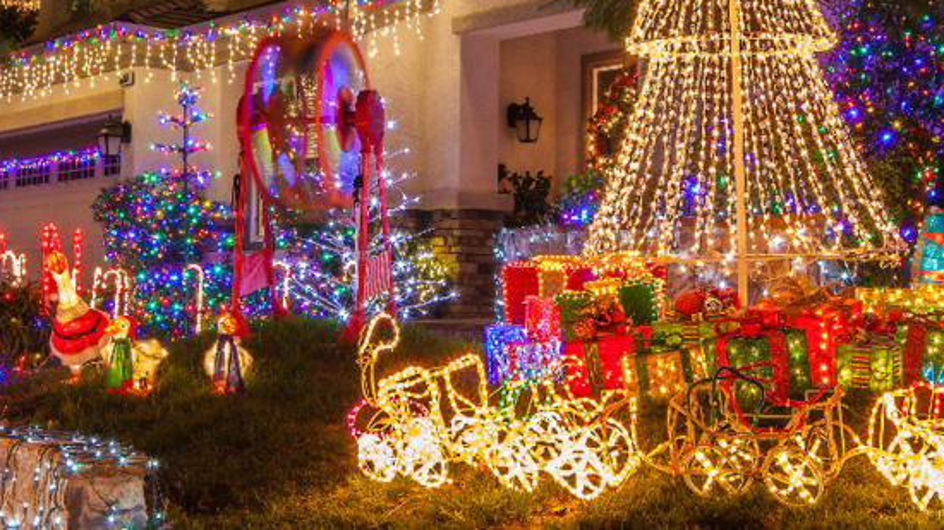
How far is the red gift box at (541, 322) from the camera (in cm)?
712.9
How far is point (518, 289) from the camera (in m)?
7.86
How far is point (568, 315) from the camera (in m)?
6.47
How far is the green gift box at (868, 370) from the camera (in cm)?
598.0
